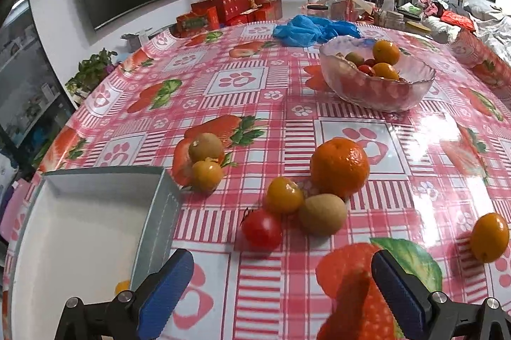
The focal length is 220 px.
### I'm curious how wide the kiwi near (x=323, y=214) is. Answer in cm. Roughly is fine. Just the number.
3

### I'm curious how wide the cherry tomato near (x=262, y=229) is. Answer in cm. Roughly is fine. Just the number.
2

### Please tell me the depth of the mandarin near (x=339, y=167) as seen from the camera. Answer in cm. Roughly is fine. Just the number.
13

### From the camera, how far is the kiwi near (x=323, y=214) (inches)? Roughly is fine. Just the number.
5

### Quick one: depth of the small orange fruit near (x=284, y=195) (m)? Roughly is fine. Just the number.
0.13

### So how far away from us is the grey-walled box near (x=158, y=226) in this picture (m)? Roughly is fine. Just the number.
0.12

